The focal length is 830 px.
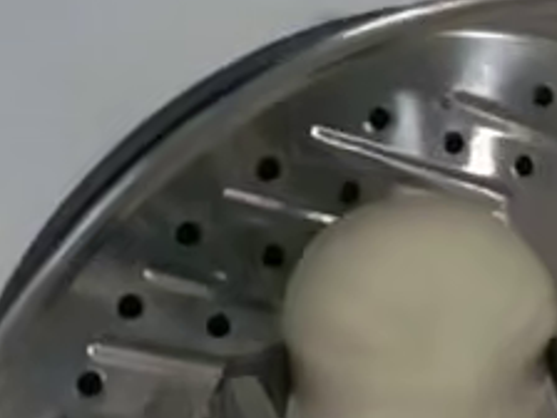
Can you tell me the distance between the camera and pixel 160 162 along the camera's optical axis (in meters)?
0.182

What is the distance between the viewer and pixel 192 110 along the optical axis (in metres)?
0.183

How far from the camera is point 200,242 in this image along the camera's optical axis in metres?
0.232

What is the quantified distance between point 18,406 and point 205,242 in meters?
0.063

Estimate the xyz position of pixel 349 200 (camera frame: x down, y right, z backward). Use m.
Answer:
(-0.003, 0.021, -0.239)

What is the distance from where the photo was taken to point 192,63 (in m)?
0.371

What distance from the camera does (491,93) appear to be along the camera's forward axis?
9.54 inches

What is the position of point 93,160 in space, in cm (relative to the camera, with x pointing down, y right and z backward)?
(-2.1, -7.8, -36.8)

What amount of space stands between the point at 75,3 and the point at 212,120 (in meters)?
0.207

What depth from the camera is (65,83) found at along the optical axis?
36.3 centimetres

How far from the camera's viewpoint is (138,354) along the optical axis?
0.232 m

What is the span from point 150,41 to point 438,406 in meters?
0.218

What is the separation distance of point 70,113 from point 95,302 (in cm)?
15.7

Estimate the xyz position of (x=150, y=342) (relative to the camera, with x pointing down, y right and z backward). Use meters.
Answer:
(0.036, -0.034, -0.232)

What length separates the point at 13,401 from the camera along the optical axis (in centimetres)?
22.5

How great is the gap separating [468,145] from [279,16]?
0.158 metres

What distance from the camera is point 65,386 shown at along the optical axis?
22.9cm
